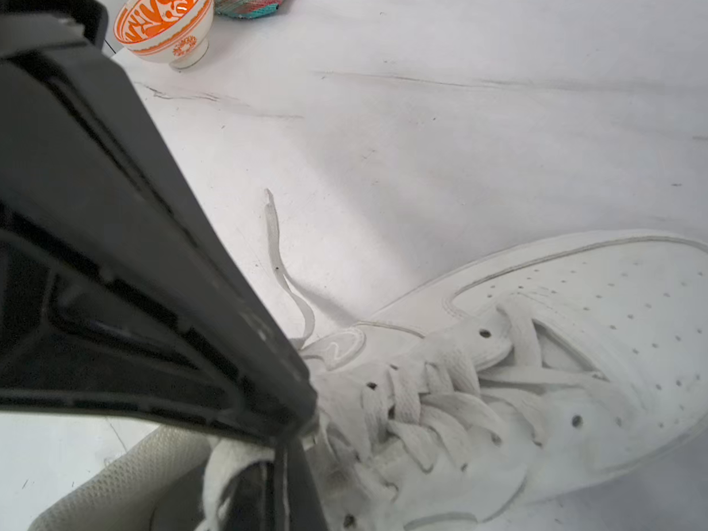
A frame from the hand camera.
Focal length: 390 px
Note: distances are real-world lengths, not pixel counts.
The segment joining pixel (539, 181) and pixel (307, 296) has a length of 154 mm.
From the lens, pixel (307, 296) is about 254 mm away.
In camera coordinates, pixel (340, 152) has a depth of 295 mm.
